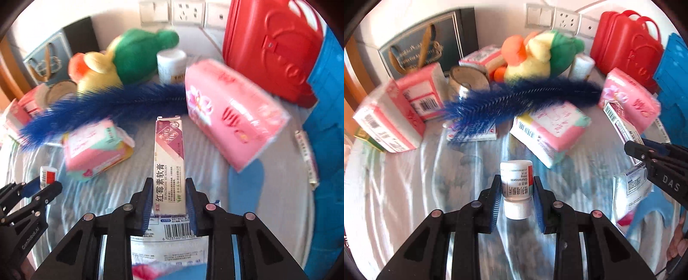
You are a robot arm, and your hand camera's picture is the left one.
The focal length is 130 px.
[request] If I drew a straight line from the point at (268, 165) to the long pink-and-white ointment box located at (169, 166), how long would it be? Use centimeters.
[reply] Roughly 14.8 cm
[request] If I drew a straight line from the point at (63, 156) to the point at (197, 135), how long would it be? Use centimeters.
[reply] Roughly 21.9 cm
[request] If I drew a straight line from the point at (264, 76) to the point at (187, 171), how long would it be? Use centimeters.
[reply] Roughly 24.0 cm
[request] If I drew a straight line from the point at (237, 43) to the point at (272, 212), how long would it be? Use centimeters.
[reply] Roughly 28.5 cm
